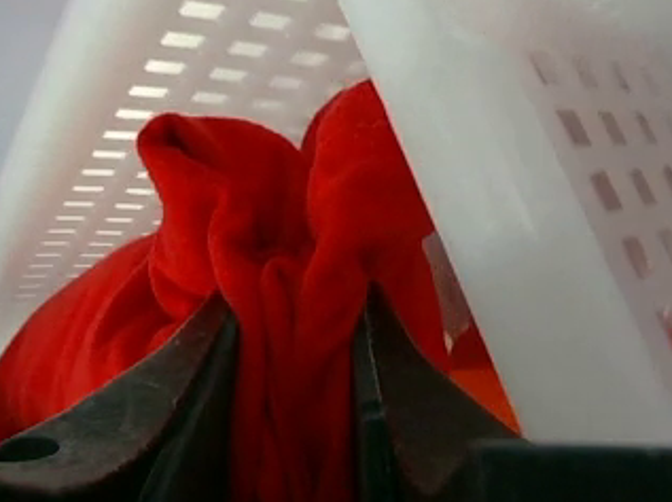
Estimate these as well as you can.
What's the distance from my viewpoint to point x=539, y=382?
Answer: 99 mm
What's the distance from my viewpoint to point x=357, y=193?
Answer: 127 mm
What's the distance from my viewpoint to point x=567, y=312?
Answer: 97 mm
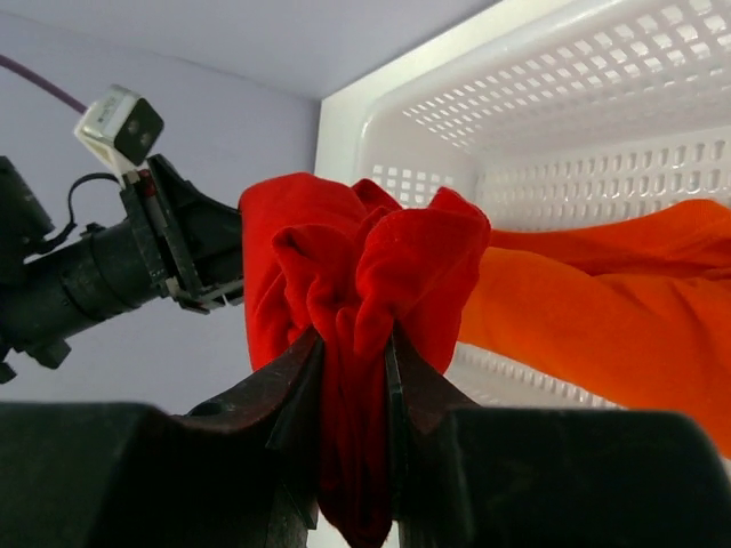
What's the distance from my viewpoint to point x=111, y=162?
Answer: 302 mm
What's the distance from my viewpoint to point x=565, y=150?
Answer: 335 mm
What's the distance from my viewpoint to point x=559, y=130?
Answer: 314 mm
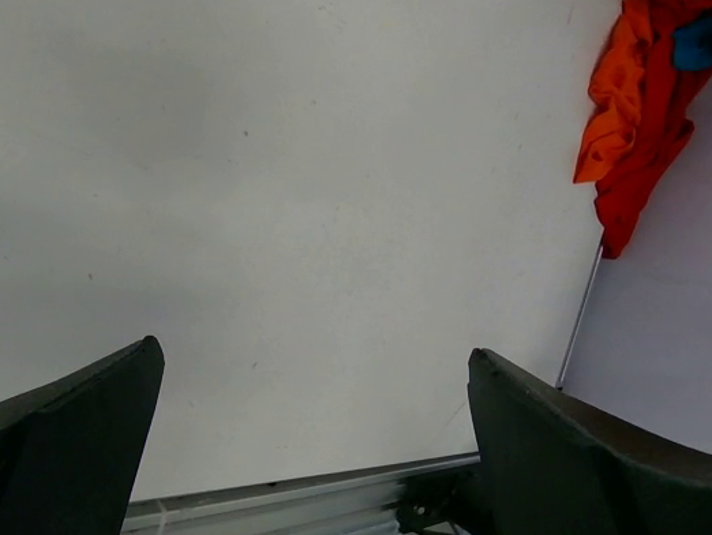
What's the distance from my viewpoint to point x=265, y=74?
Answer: 376 mm
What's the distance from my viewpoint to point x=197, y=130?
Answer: 352 mm
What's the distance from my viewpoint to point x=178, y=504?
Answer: 405 mm
